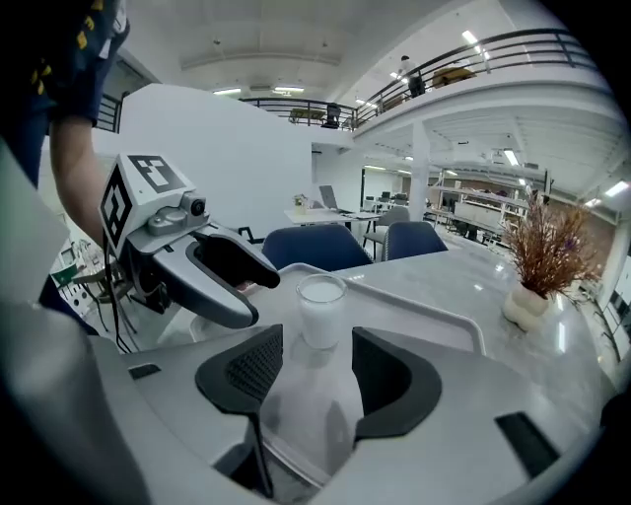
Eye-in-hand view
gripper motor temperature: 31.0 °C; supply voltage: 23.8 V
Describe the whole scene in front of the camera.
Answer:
A glass of white liquid stands on a light tray on a shiny table, between the dark jaws of a gripper. Another handheld gripper with black-and-white square markers is on the left, next to a person's arm, and a pale vase of dried reddish-brown plants is on the right. Behind the table are blue chairs and a bright, open room with an upper balcony.
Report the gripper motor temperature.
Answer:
The gripper motor temperature is 31.0 °C.
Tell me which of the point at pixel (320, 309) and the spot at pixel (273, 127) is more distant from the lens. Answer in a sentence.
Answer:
Depth comparison of the point at pixel (320, 309) and the spot at pixel (273, 127): the farther is the spot at pixel (273, 127).
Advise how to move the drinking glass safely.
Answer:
Grip it gently and keep it upright.
